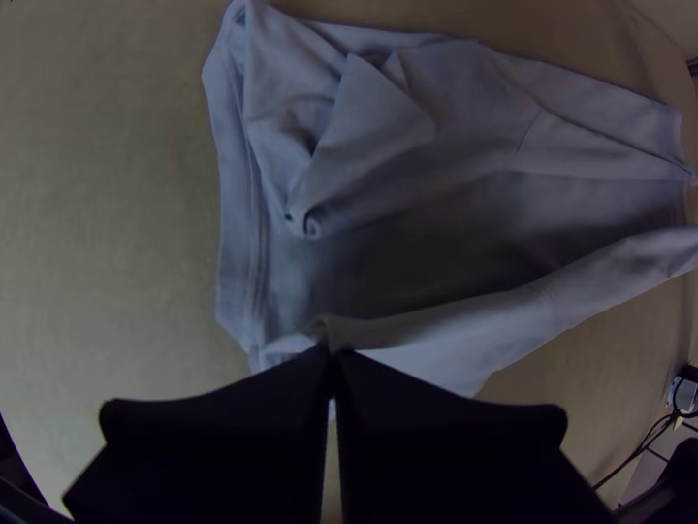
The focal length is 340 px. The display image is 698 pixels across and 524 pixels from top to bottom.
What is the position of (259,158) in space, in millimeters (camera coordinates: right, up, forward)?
(-51, 60, 183)

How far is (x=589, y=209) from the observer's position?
9.78 inches

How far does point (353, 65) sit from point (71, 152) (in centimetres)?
20.9

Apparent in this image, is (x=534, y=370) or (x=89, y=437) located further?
(x=534, y=370)

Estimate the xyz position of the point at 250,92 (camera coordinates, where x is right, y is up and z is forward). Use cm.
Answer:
(-5.7, 10.1, 17.5)

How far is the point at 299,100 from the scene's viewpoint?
182mm

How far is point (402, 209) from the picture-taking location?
0.677 ft

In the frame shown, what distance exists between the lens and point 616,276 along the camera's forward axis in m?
0.235

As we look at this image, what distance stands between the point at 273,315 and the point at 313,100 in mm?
134

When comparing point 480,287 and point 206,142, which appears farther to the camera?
point 480,287

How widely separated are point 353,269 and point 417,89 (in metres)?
0.130

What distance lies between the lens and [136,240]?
0.616 feet

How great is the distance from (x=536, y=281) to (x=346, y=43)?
0.216 m

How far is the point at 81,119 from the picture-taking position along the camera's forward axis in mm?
172

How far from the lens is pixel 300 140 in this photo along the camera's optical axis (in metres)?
0.180

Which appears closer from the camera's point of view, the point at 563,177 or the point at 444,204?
the point at 444,204

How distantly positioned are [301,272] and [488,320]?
0.410 ft

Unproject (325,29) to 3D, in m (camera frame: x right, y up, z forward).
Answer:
(-0.014, 0.162, 0.192)

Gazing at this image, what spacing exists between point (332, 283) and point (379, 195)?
0.061 metres

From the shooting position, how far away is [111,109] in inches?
6.96

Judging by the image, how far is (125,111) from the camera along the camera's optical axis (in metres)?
0.179
